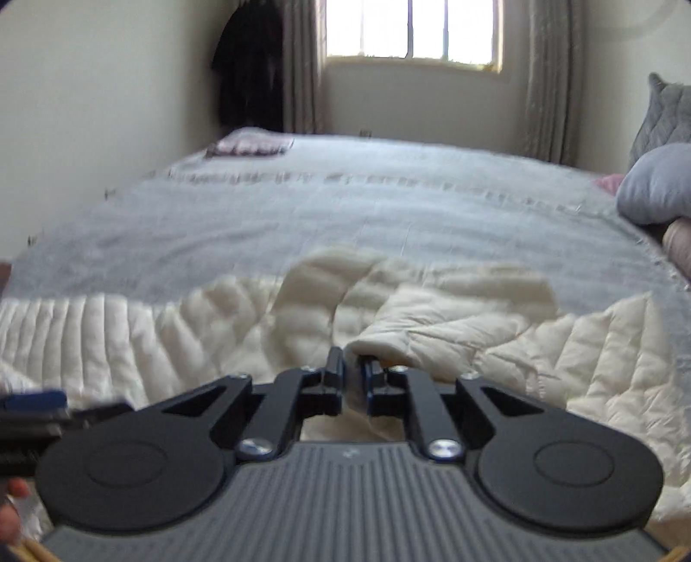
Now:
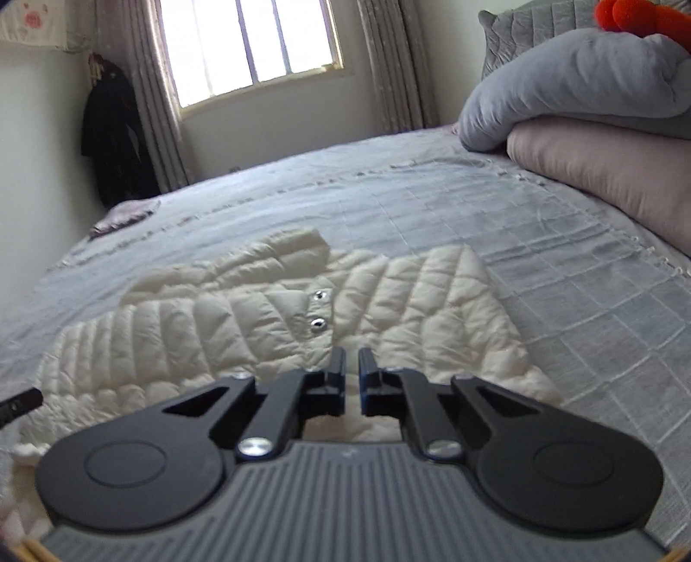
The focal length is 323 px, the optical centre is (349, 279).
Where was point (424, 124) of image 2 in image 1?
[561, 158]
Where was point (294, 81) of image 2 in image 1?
[447, 69]
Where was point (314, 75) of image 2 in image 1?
[469, 70]
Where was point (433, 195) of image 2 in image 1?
[605, 263]
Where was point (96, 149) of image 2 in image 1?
[229, 67]
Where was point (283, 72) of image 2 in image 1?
[439, 56]
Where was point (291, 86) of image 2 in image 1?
[443, 72]
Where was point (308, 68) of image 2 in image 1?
[465, 61]
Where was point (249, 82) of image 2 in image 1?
[403, 54]
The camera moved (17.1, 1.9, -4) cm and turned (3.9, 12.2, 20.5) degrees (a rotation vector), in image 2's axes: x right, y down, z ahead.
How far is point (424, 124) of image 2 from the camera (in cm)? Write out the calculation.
Same point in image 1: (561, 158)
Lens distortion: too large to triangulate
Depth by eye ≈ 226.1 cm
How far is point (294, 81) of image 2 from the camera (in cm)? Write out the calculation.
Same point in image 1: (447, 69)
Lens distortion: too large to triangulate
Depth by eye ≈ 207.0 cm
